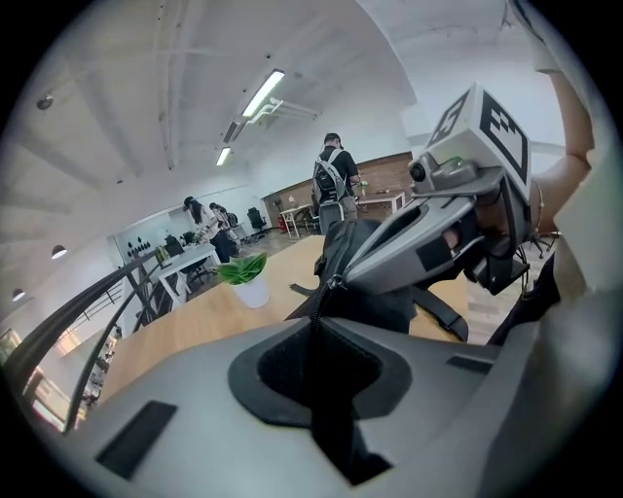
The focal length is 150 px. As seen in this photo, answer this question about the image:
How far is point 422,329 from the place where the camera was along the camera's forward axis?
0.20m

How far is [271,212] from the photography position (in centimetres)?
525.7

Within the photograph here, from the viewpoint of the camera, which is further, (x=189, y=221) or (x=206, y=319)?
(x=189, y=221)

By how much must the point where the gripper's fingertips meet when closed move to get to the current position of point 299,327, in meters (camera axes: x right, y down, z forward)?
(-0.017, 0.001, -0.017)

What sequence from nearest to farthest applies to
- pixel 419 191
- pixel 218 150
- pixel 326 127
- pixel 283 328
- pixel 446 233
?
1. pixel 446 233
2. pixel 283 328
3. pixel 419 191
4. pixel 326 127
5. pixel 218 150

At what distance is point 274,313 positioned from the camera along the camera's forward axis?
35.4 cm

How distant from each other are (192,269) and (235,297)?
2.91 meters

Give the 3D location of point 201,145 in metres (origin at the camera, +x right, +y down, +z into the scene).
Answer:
(-3.199, -2.963, 3.127)

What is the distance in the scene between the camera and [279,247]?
349.7 centimetres

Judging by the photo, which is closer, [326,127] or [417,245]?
[417,245]

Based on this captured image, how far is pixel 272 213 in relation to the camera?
17.189ft

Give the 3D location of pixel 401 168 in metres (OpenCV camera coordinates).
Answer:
(1.592, -1.407, 2.192)

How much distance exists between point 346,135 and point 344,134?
0.171 feet

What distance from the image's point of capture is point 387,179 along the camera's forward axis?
2.44m

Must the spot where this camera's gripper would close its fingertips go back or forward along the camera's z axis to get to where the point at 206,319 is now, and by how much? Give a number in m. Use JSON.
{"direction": "forward", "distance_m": 0.268}

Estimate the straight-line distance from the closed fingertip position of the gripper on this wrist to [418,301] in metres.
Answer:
0.26

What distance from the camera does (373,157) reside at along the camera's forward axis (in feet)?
7.82

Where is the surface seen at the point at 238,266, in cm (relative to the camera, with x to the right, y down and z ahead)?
(-19.6, 4.9, 37.0)

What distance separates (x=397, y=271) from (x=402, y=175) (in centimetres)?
296.4

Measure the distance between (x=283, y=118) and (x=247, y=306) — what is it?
4351mm

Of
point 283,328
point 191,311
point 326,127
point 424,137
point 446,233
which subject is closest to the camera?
point 446,233

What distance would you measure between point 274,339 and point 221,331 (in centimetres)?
37.3

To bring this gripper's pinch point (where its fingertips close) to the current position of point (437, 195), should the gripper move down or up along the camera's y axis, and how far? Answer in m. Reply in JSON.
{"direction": "up", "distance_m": 0.095}

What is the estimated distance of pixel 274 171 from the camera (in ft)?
13.65

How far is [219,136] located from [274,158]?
1724 mm

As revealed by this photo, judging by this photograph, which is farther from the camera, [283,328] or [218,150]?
[218,150]

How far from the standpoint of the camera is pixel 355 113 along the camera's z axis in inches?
83.87
